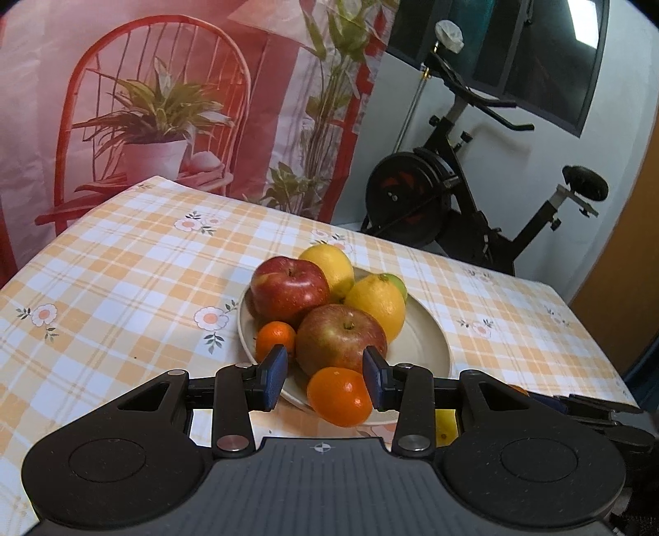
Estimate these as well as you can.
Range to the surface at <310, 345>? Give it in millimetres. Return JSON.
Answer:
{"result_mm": 202}
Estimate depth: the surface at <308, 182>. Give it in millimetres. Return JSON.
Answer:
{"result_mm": 925}
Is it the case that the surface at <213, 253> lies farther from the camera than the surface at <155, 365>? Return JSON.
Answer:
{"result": true}
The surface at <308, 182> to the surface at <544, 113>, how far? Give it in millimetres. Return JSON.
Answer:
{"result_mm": 1297}
